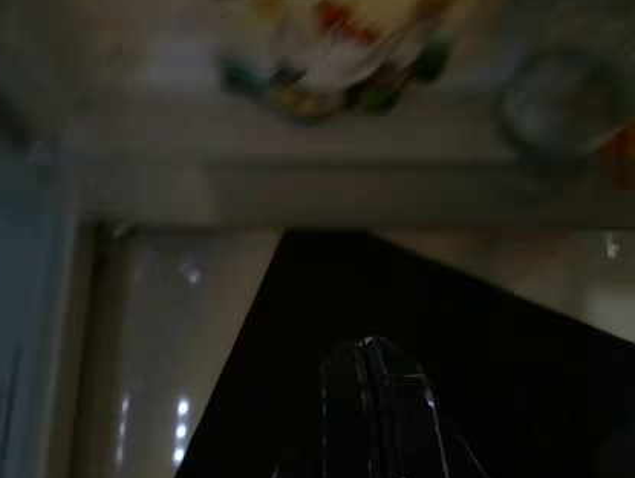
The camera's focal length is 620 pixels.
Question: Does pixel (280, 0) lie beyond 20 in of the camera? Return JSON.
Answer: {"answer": false}

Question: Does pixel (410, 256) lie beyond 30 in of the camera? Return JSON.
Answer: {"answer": false}

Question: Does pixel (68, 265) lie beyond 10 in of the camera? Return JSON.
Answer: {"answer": true}

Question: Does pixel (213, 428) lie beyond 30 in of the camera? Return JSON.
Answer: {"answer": false}

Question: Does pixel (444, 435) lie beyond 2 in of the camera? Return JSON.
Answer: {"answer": true}

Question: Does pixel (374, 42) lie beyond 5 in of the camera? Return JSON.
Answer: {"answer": true}

